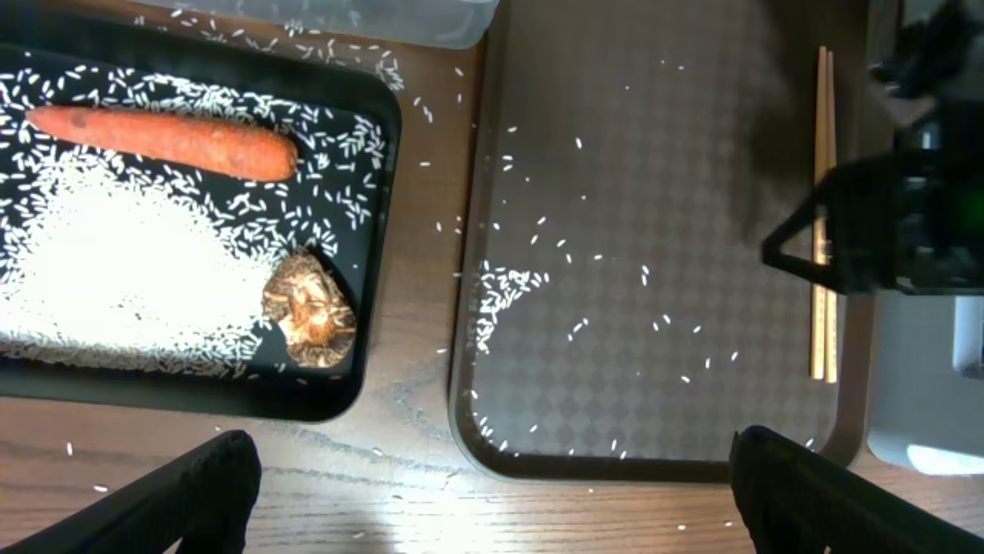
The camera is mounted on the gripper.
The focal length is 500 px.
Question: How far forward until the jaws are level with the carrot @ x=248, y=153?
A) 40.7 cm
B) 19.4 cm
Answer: B

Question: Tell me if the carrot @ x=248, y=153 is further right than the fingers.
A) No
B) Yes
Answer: A

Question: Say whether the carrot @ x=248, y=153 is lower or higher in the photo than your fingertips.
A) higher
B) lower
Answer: A

